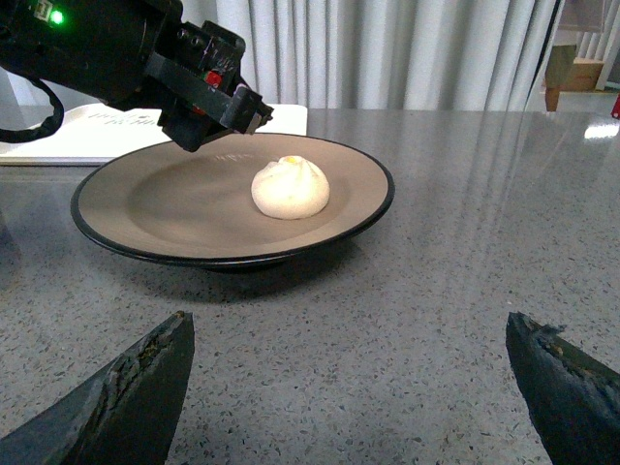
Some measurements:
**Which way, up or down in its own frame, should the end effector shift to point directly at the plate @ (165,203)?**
Down.

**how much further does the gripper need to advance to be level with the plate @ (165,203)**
About 0.191m.

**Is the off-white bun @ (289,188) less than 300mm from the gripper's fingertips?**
Yes.

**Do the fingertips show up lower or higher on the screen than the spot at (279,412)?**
Higher.

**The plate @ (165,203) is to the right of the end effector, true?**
No.

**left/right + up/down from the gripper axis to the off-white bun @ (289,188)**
0.023m to the left and 0.035m down.

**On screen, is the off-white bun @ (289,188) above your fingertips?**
Yes.

